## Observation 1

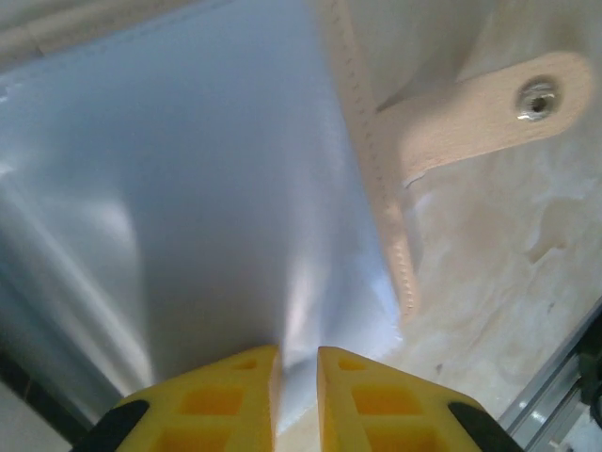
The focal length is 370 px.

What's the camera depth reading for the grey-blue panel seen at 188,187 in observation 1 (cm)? 7.8
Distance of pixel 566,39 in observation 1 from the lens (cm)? 14.0
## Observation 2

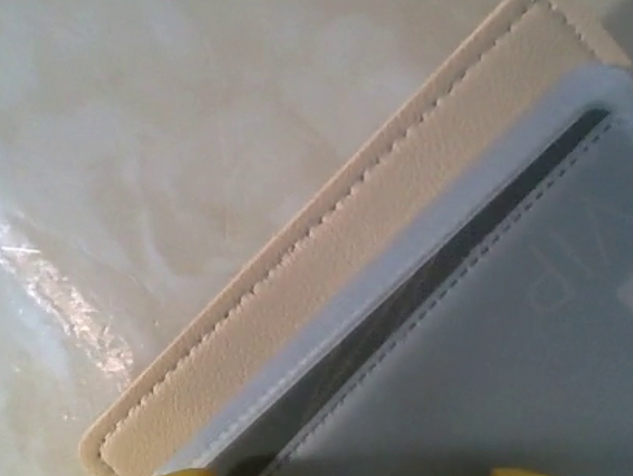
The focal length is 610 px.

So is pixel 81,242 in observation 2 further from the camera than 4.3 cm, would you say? yes
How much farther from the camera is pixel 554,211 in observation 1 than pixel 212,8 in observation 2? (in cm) 6.6
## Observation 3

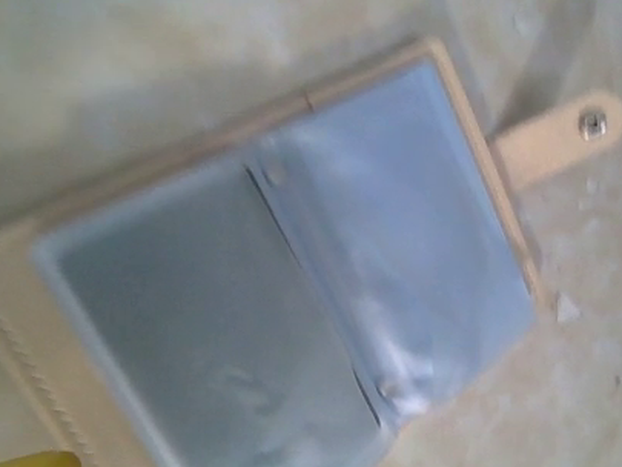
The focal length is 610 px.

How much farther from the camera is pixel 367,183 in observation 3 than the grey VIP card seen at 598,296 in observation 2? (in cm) 9.4
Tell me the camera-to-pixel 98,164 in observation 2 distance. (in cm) 9.9
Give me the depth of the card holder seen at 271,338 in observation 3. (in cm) 15.7
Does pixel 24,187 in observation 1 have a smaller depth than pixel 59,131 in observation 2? yes
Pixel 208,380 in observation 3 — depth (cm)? 14.7
